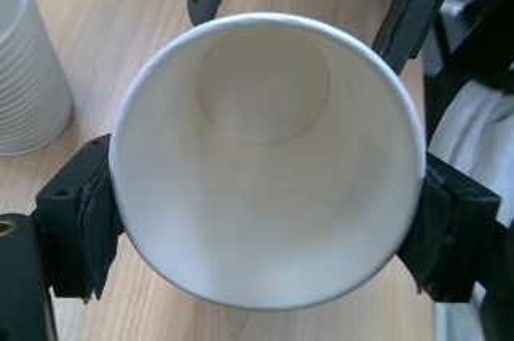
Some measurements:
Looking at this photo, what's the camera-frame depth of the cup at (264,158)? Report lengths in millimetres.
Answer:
About 150 mm.
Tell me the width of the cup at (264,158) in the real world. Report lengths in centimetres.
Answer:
It measures about 7.0 cm.
